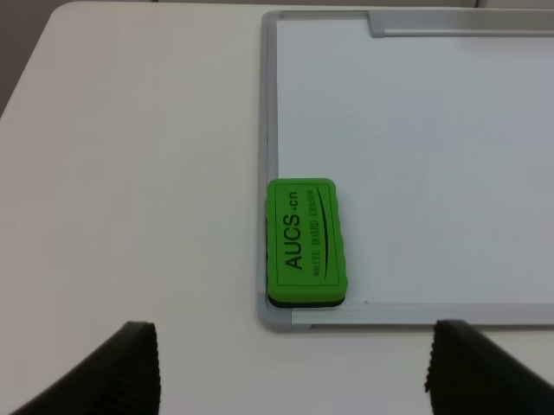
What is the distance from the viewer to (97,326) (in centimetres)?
39.9

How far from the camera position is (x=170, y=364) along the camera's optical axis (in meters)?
0.108

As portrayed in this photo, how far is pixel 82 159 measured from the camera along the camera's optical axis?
1.630ft

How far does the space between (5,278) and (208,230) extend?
0.163 metres

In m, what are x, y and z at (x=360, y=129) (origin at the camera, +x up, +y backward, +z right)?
(0.083, -0.532, 0.079)

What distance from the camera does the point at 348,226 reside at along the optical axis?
459 mm

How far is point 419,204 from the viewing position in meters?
0.477

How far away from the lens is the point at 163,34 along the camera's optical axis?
2.005ft

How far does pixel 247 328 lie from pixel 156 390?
1.008 ft

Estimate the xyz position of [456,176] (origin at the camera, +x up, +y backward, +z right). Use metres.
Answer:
(0.032, -0.499, 0.165)

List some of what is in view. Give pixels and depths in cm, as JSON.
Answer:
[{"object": "eraser", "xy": [304, 241], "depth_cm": 41.4}]

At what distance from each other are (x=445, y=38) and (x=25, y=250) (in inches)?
19.81

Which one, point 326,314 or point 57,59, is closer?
point 326,314

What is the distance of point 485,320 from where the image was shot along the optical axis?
16.09 inches

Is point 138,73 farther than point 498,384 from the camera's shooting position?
Yes

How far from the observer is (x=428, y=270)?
1.426 feet

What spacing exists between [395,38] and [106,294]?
432mm

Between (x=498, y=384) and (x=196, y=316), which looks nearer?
(x=498, y=384)
